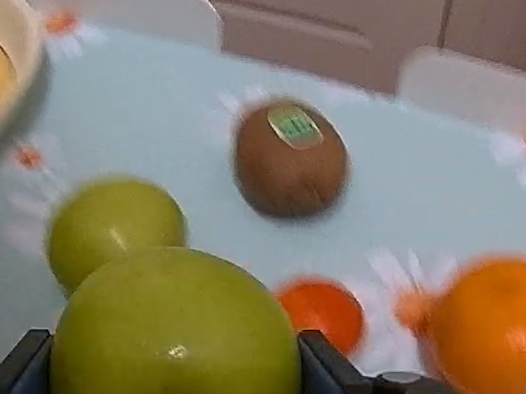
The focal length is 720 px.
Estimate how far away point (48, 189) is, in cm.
34.4
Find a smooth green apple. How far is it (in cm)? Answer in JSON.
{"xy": [175, 373], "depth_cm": 11.3}
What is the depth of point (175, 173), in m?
0.346
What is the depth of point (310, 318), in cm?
25.0
